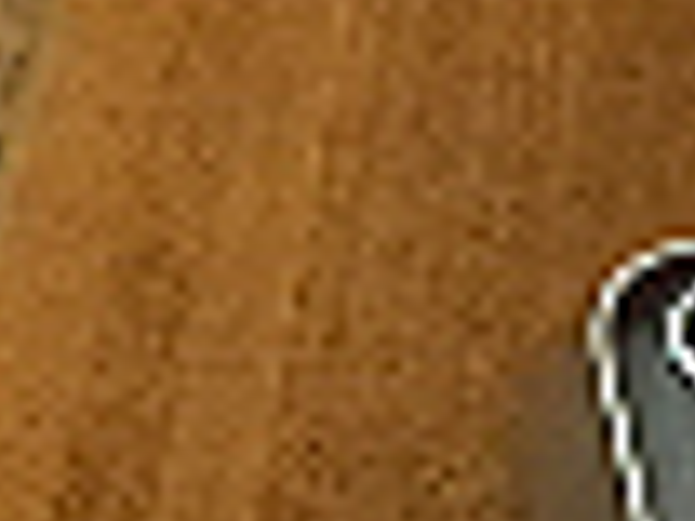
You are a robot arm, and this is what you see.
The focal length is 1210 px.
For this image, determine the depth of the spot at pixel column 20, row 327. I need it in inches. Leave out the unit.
32.7

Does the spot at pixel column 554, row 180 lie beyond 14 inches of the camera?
yes

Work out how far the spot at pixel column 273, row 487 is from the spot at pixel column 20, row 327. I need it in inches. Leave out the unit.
8.3

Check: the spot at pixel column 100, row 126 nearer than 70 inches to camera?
yes

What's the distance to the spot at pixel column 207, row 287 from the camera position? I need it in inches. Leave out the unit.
33.1

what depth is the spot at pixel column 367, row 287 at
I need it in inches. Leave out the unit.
33.0

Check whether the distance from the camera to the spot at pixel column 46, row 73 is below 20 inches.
no

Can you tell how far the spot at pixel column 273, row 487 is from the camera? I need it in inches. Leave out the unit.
31.1

